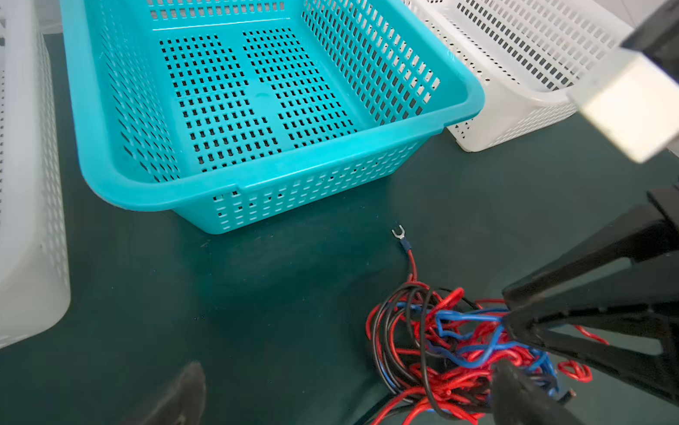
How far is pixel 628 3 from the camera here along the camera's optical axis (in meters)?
0.444

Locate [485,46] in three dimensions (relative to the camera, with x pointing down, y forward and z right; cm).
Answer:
(-25.3, 47.1, 23.9)

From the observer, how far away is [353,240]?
0.854 feet

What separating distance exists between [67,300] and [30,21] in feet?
0.535

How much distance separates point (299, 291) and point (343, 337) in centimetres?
4.7

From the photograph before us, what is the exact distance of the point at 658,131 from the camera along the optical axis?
3.38 inches

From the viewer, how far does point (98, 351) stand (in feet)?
0.626

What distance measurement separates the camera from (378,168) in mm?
261

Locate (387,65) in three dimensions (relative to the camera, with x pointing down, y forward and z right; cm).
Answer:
(-13.8, 29.3, 4.9)

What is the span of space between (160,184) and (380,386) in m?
0.182

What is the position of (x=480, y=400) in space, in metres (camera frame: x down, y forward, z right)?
(0.105, 0.172, 0.085)

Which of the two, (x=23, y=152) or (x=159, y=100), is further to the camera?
(x=159, y=100)

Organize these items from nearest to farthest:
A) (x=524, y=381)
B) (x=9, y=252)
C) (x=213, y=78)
1. (x=524, y=381)
2. (x=9, y=252)
3. (x=213, y=78)

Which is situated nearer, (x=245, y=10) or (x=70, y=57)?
(x=70, y=57)

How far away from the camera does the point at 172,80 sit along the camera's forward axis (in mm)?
322

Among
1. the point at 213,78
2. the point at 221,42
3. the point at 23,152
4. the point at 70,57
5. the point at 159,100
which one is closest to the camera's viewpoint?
the point at 23,152

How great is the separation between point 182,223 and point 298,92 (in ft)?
0.627

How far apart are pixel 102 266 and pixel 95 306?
0.028m

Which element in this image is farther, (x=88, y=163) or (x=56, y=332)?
(x=56, y=332)

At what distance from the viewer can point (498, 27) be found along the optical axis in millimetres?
457

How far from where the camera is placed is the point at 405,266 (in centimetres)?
25.5

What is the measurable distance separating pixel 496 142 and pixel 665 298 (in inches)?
9.95

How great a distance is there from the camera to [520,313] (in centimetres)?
14.8
